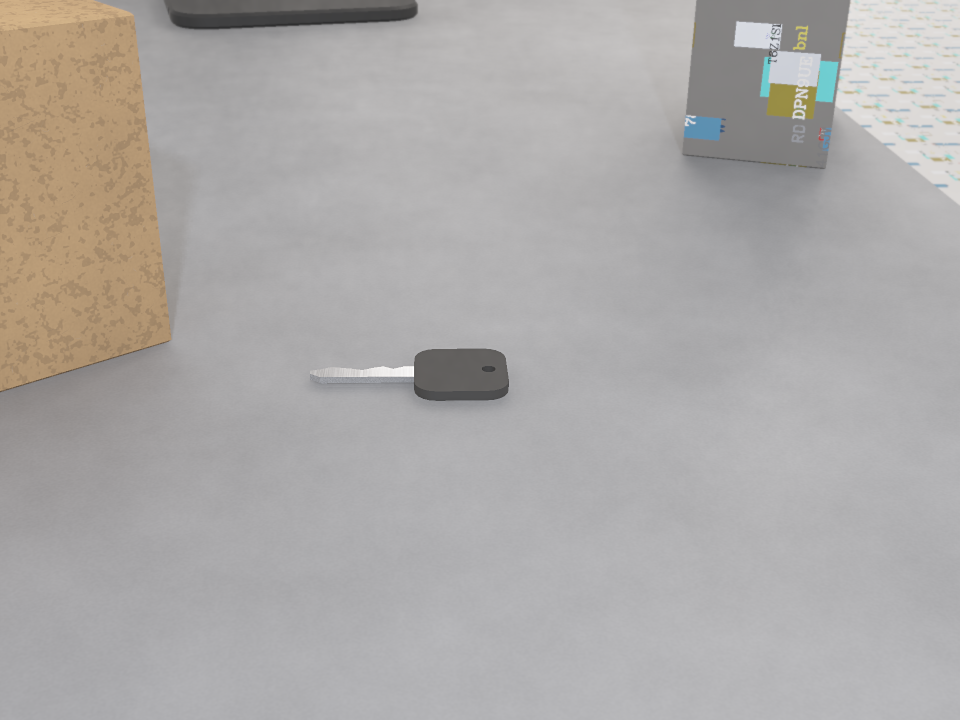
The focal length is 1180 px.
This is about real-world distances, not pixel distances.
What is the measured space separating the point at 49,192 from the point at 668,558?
0.615 feet

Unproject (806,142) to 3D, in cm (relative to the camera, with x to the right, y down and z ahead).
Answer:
(14.3, -9.5, 51.6)

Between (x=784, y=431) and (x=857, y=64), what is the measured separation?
11.518 ft

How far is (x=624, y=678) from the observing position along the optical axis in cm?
22.6

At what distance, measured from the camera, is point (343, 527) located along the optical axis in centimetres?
27.0

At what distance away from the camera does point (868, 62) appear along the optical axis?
3.563 meters

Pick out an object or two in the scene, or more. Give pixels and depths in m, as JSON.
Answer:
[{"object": "key", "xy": [436, 375], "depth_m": 0.332}]

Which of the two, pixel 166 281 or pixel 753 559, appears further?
pixel 166 281

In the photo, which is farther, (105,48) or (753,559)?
(105,48)

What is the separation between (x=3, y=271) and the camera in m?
0.313

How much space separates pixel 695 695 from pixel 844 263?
238 millimetres

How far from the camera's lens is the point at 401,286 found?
0.396 meters

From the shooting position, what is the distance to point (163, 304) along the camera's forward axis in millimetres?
349

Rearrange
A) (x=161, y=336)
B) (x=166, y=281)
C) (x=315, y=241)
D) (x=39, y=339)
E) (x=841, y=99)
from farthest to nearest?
1. (x=841, y=99)
2. (x=315, y=241)
3. (x=166, y=281)
4. (x=161, y=336)
5. (x=39, y=339)

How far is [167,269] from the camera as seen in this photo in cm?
40.7

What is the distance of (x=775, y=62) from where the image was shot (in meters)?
0.506

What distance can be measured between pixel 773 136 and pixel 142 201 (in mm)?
297

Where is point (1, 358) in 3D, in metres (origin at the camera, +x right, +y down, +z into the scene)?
(-0.131, 0.000, 0.322)
